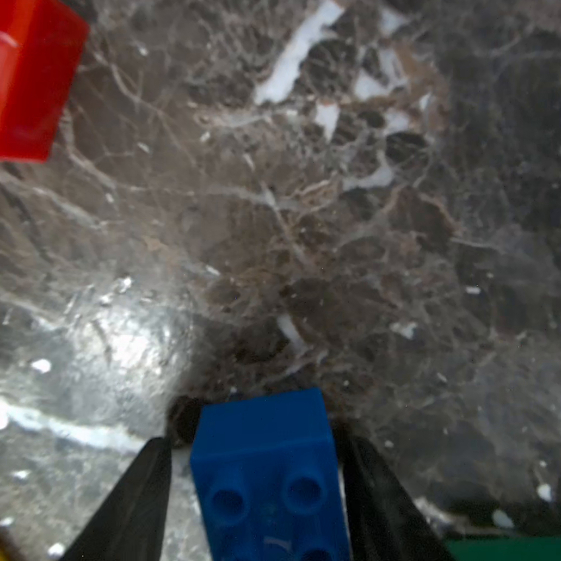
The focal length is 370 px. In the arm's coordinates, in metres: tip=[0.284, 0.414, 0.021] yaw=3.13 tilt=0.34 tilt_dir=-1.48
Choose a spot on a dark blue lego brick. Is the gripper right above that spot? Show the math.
Dark blue lego brick: at (264, 473)
Where the gripper would land: (256, 452)
Gap right in the image ≈ 0.003 m
Gap up in the image ≈ 0.007 m (as if seen from straight overhead; perspective puts the point's pixel below the landing spot)
Image right, in the arm's axes = (cos(yaw), sin(yaw)) = (cos(3.13), sin(3.13)) = (-1.000, 0.012)
Image up, in the arm's axes = (-sin(yaw), cos(yaw)) = (-0.012, -1.000)
Move = gap right · image right + gap up · image up = 0.003 · (-1.000, 0.012) + 0.007 · (-0.012, -1.000) = (-0.003, -0.007) m
Goal = tip + move = (0.284, 0.414) + (-0.003, -0.007) = (0.281, 0.407) m
Distance to move = √((-0.003)² + (-0.007)²) = 0.008 m
Lined up (within 0.02 m)? 0.008 < 0.02, so yes
